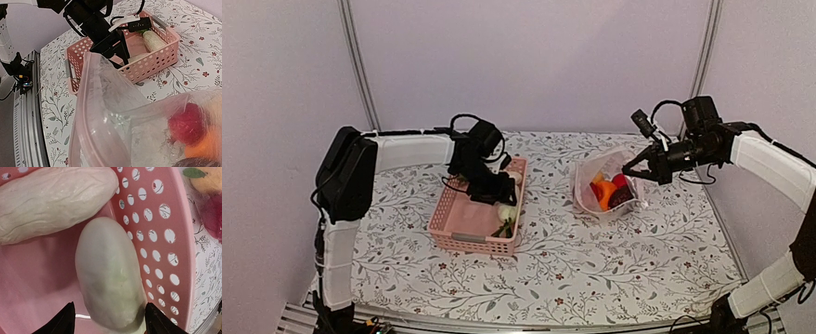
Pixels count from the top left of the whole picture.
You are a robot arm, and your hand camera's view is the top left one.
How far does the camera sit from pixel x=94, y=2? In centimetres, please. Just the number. 27.7
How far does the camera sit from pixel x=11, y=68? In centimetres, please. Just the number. 53.7
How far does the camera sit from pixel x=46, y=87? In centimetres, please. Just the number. 53.9
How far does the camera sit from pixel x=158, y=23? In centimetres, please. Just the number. 39.5
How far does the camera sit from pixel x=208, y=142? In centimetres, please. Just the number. 20.5
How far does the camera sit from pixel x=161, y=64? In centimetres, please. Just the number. 37.1
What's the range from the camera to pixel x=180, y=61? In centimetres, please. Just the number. 38.7
